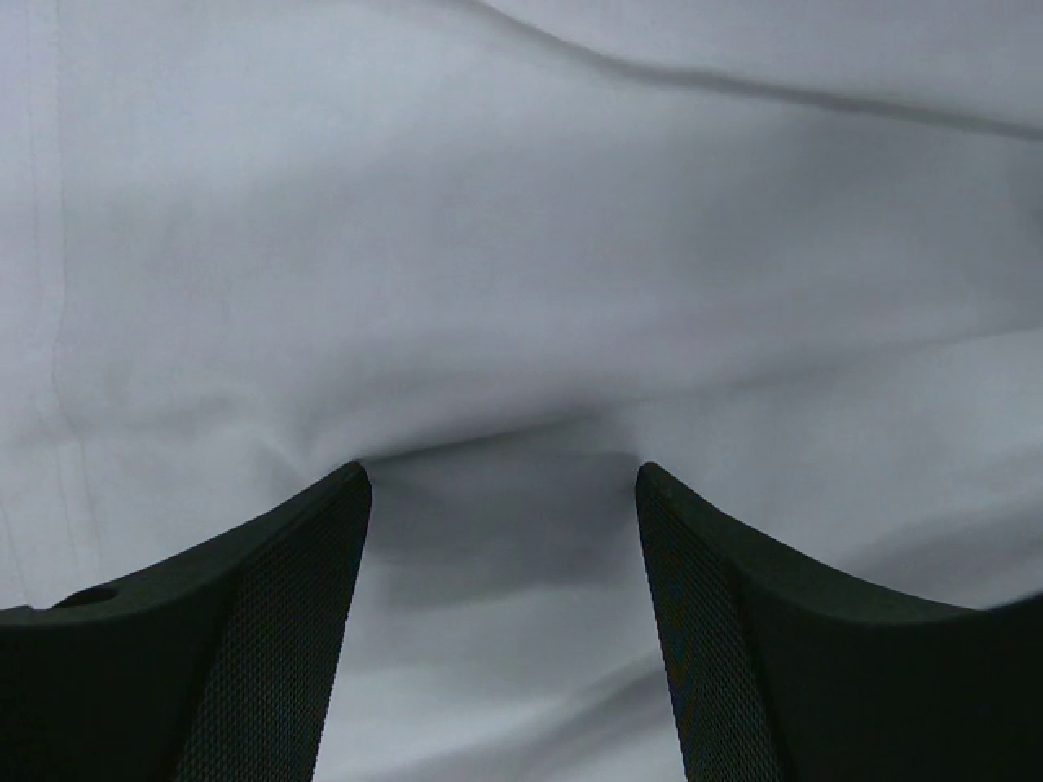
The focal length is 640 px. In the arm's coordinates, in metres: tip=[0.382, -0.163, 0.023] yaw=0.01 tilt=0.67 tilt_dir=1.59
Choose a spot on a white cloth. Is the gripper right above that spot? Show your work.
White cloth: pixel (462, 248)
Going straight down, the gripper lands at: (500, 468)
Error right in the image ≈ -0.008 m
Error up in the image ≈ 0.052 m
Image right, in the arm's axes = (cos(yaw), sin(yaw)) = (cos(0.01), sin(0.01)) = (1.000, 0.010)
Image up, in the arm's axes = (-sin(yaw), cos(yaw)) = (-0.010, 1.000)
Move = error right · image right + error up · image up = -0.008 · (1.000, 0.010) + 0.052 · (-0.010, 1.000) = (-0.009, 0.052) m
Goal = tip + move = (0.382, -0.163) + (-0.009, 0.052) = (0.373, -0.111) m
Distance to move = √((-0.009)² + 0.052²) = 0.053 m
Lined up (within 0.02 m)? 0.053 ≥ 0.02, so no
